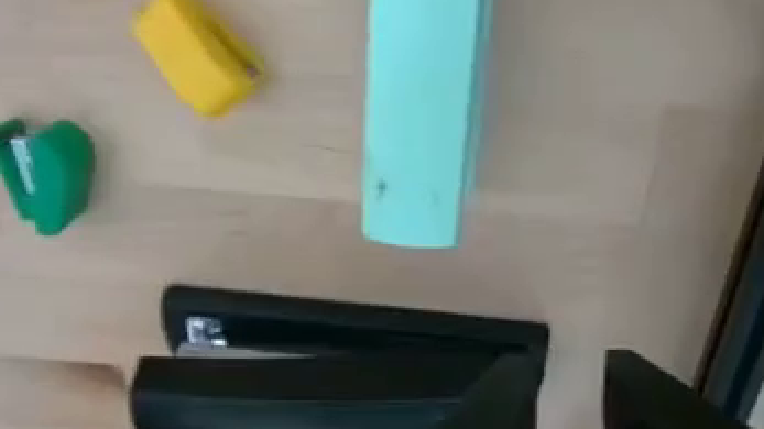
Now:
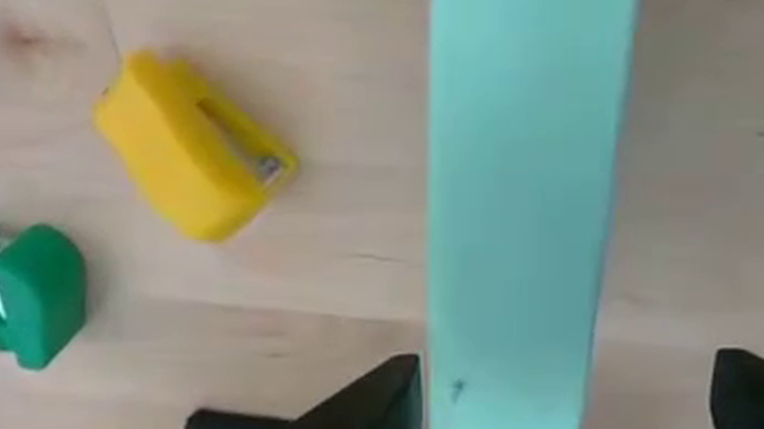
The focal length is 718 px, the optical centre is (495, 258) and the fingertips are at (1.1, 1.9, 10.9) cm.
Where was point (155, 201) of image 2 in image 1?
[173, 83]
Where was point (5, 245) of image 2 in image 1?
[36, 133]
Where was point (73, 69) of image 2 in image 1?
out of view
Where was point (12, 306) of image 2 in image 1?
[41, 178]
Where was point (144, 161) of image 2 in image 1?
[168, 55]
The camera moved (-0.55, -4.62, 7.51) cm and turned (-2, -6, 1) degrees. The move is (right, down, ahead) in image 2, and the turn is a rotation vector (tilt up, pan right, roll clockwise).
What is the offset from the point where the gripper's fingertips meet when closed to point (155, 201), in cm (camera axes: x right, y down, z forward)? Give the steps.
In image 1: (173, 83)
Lens distortion: small
Without the rotation = (173, 83) rotated by (2, 6, -1) degrees = (254, 69)
Disparity in y = 69 - 201 = -132 px
Pixels from centre = 69 - 258 = -189 px
Depth = (focal length * move down - pixels from centre * move ahead) / disparity = (718 * (-4.62) - (-189) * 7.51) / (-132) = (-3317.16 - (-1419.39)) / (-132) = -1897.77 / (-132) = 14.4 cm
Right of the camera = (x - centre x) * depth / focal length = (155 - 495) * 14.4 / 718 = -6.8 cm
Down from the camera = (y - centre y) * depth / focal length = (201 - 258) * 14.4 / 718 = -1.1 cm
From the fingertips = (right, down, depth) - fingertips = (-6.8, -1.1, 14.4) - (1.1, 1.9, 10.9) = (-7.9, -3.0, 3.5) cm
Between the fingers? no
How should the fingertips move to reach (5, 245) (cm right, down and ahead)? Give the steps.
In image 1: (36, 133)
Lens distortion: small
Without the rotation = (36, 133) rotated by (2, 6, -1) degrees = (131, 122)
Disparity in x = 131 - 5 = 126 px
Pixels from centre = 131 - 495 = -364 px
Depth = (focal length * move right - pixels from centre * move ahead) / disparity = (718 * (-0.55) - (-364) * 7.51) / 126 = (-394.9 - (-2733.64)) / 126 = 2338.74 / 126 = 18.6 cm
Right of the camera = (x - centre x) * depth / focal length = (5 - 495) * 18.6 / 718 = -12.7 cm
Down from the camera = (y - centre y) * depth / focal length = (245 - 258) * 18.6 / 718 = -0.3 cm
From the fingertips = (right, down, depth) - fingertips = (-12.7, -0.3, 18.6) - (1.1, 1.9, 10.9) = (-13.8, -2.2, 7.7) cm
Between the fingers? no
